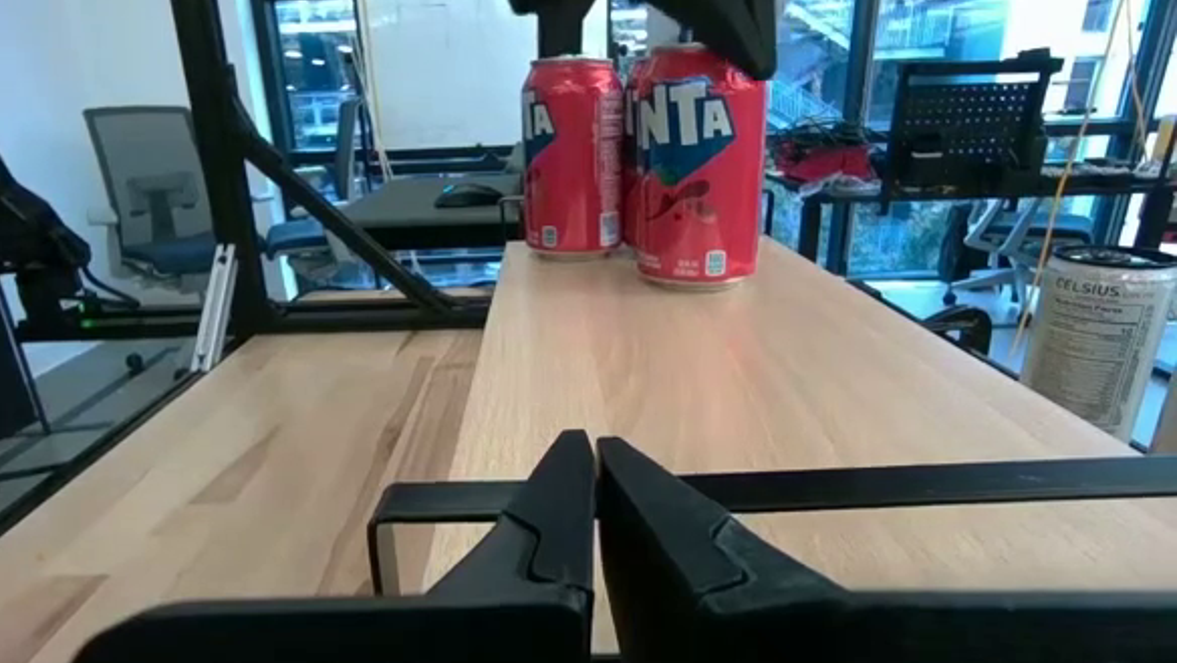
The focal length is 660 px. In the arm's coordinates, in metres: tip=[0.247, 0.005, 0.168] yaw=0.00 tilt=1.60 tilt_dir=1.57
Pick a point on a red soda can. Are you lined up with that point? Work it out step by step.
Red soda can: pixel (575, 85)
Going straight down, the gripper lands at: (605, 657)
Error right in the picture ≈ 0.008 m, ignoring height (the point only appears left of the landing spot because of the viewpoint)
Error up in the picture ≈ 0.301 m
Picture right, in the arm's axes = (cos(yaw), sin(yaw)) = (cos(0.00), sin(0.00)) = (1.000, 0.000)
Picture up, in the arm's axes = (-sin(yaw), cos(yaw)) = (0.000, 1.000)
Move = error right × picture right + error up × picture up = 0.008 × (1.000, 0.000) + 0.301 × (0.000, 1.000) = (0.008, 0.301) m
Target = tip + move = (0.247, 0.005) + (0.008, 0.301) = (0.255, 0.306) m
Length of the move = √(0.008² + 0.301²) = 0.301 m
Lined up (within 0.02 m)? 0.301 ≥ 0.02, so no
